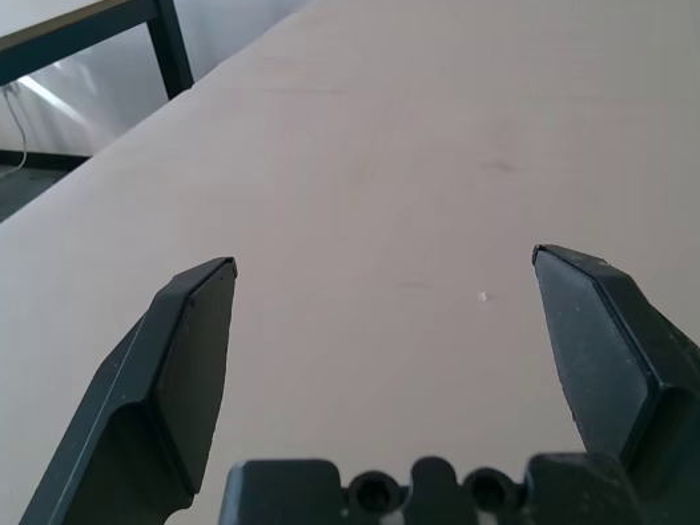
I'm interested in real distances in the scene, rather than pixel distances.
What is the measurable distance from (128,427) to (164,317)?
21 millimetres

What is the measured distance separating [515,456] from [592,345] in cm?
8.9

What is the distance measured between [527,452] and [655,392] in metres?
0.105

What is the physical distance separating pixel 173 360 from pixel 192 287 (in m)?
0.020

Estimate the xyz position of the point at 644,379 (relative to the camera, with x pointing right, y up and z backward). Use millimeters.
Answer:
(44, -17, -77)

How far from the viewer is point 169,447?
8.3cm

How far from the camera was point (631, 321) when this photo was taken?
8.6 centimetres

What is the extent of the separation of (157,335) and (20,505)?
0.123 metres

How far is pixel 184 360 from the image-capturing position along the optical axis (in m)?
0.091

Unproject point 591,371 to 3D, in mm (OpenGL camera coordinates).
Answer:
(44, -20, -94)

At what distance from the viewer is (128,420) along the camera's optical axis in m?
0.077

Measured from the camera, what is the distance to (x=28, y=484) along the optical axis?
0.561 ft

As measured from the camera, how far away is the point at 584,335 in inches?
3.84

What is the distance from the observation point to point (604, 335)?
90 millimetres

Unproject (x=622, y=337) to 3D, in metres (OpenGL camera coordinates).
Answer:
(0.044, -0.012, -0.084)

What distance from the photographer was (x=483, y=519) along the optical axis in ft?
0.186

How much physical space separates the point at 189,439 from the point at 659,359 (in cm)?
7.6

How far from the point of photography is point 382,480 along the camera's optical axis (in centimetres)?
6.1
